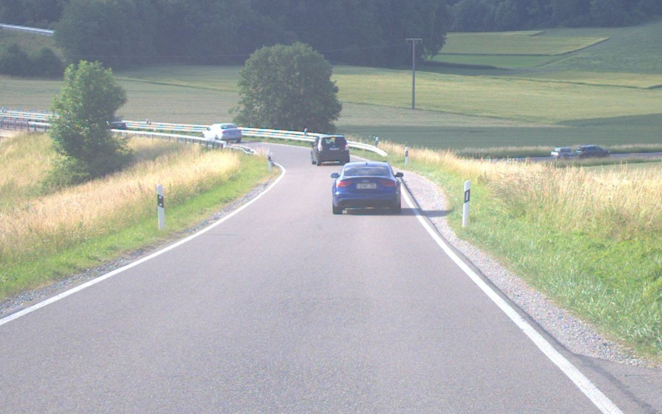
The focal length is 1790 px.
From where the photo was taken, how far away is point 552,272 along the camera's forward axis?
77.9 ft

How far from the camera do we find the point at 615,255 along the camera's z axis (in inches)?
1042

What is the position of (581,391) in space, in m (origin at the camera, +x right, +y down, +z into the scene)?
(1.66, 1.21, 11.83)

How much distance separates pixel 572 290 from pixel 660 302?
2735mm

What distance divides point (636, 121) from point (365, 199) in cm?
2433

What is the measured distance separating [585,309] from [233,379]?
6.97m

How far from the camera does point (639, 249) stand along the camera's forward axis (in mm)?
26216

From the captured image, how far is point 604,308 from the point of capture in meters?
18.3

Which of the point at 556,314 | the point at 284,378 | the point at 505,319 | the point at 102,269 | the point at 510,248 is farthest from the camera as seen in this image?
the point at 510,248

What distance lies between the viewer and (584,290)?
67.5 ft

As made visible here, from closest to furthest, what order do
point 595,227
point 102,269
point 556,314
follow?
point 556,314
point 102,269
point 595,227

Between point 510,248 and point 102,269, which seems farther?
point 510,248

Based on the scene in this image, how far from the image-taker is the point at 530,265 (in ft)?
84.6

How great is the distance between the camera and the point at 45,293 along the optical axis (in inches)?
851

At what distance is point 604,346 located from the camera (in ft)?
51.4

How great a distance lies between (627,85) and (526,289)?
2802 mm

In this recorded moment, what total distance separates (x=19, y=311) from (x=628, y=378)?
8694 mm

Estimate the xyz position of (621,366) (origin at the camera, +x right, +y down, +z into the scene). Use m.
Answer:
(2.27, 1.23, 13.99)

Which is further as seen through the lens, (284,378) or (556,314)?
(556,314)

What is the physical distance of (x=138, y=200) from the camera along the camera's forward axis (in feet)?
148

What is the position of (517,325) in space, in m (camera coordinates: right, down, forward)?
(1.73, 1.10, 16.67)

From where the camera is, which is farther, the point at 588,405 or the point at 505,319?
the point at 505,319

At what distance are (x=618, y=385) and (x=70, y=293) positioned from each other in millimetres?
10350
